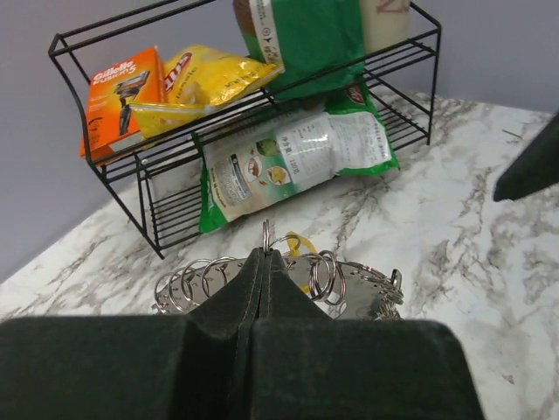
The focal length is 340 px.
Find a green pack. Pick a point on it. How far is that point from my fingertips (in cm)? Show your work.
Where the fingertips would meet: pixel (267, 257), depth ≈ 14.9 cm
Green pack: pixel (276, 159), depth ≈ 41.7 cm
Forward = object depth - fingertip depth = 41.7 - 14.9 = 26.8 cm
Right of the fingertips ≈ 0.0 cm
Down from the fingertips ≈ -8.5 cm
Total distance = √(forward² + right² + down²) = √(26.8² + 0.0² + (-8.5)²) = 28.1 cm
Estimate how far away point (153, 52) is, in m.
0.469
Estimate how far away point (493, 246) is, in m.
0.380
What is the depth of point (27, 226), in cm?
51.4
